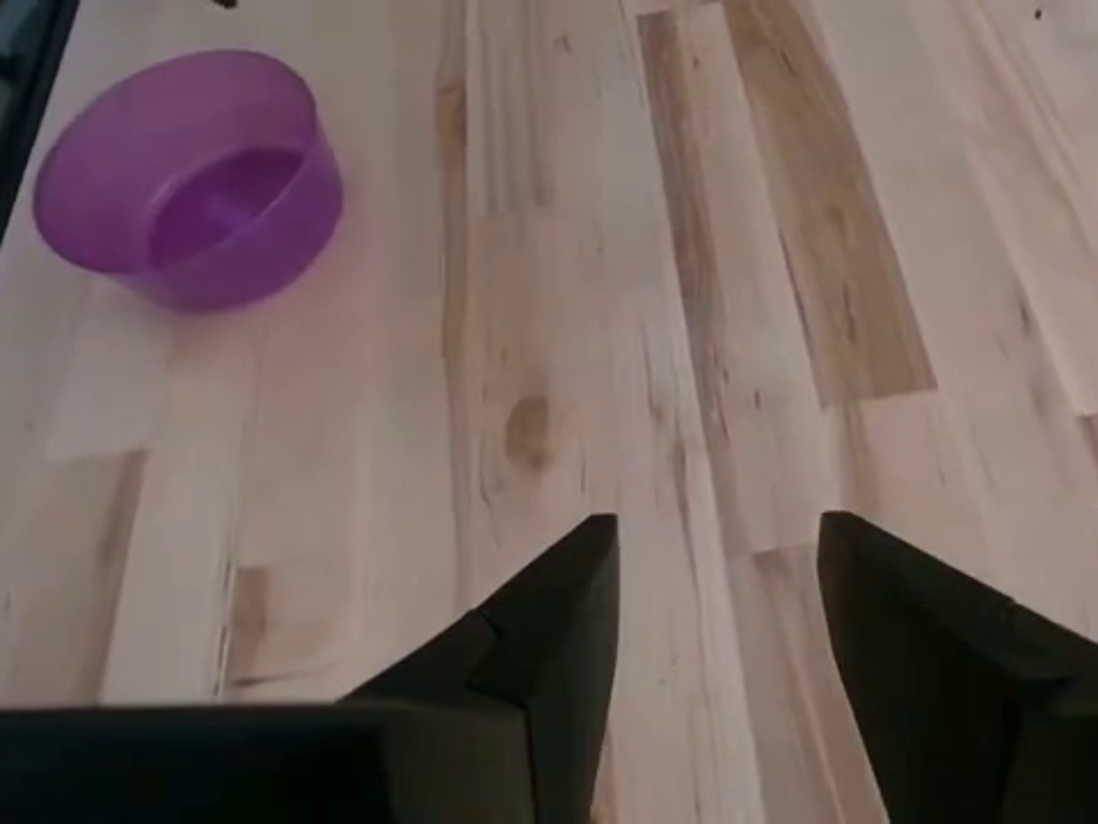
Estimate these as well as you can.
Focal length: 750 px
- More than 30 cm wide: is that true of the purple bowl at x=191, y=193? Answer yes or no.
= no
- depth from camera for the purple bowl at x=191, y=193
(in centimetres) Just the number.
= 35.4
